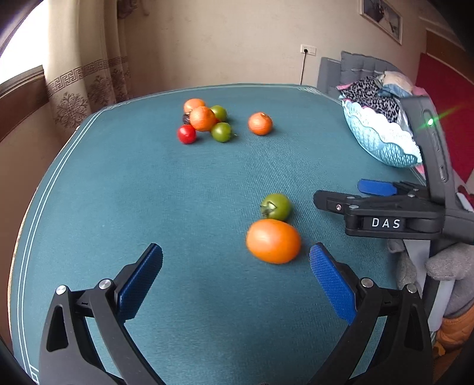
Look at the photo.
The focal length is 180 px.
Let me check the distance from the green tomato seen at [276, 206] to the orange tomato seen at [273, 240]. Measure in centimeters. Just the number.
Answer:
4.3
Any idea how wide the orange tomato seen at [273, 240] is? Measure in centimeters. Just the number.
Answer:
4.4
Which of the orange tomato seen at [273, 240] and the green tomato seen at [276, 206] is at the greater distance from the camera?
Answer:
green tomato
